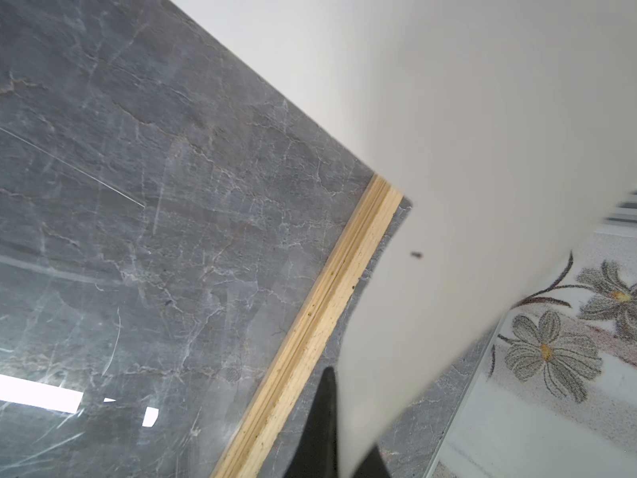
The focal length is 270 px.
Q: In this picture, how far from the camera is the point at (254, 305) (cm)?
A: 18.4 cm.
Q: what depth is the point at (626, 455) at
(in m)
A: 0.266 m.
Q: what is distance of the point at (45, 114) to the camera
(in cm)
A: 12.5 cm.
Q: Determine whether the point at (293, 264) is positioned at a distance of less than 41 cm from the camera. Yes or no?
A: Yes.
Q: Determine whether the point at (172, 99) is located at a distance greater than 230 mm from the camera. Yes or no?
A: No.
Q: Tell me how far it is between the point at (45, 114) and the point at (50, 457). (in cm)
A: 15.7 cm.
